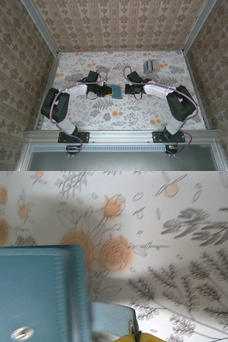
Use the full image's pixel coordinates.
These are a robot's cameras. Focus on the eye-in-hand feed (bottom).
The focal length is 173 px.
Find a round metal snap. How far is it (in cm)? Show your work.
Location: (22, 333)
Edges: (11, 338), (33, 329)
Apparent size = sqrt((33 - 11)^2 + (338 - 329)^2) = 24 px
Physical size: about 1.5 cm
Depth = focal length * physical size / apparent size = 173 * 1.5 / 24 = 10.8 cm
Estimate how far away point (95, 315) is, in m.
0.127
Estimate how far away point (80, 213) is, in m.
0.153
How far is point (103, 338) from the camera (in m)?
0.152
